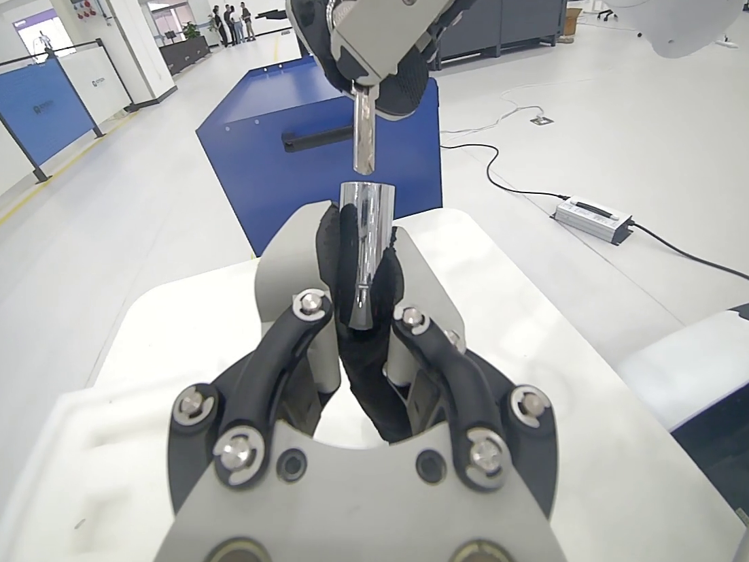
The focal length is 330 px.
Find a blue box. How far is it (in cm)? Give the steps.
Pixel: (277, 109)
Opposite edges: (216, 173), (438, 114)
Size in the image = √((438 - 216)² + (173 - 114)²) = 230 px
True size ≈ 40.2 cm
Distance from the camera = focal length · true size / size in the image = 330 · 40.2 / 230 = 57.7 cm
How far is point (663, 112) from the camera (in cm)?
214.0
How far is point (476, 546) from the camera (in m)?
0.048
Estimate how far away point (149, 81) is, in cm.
505.1
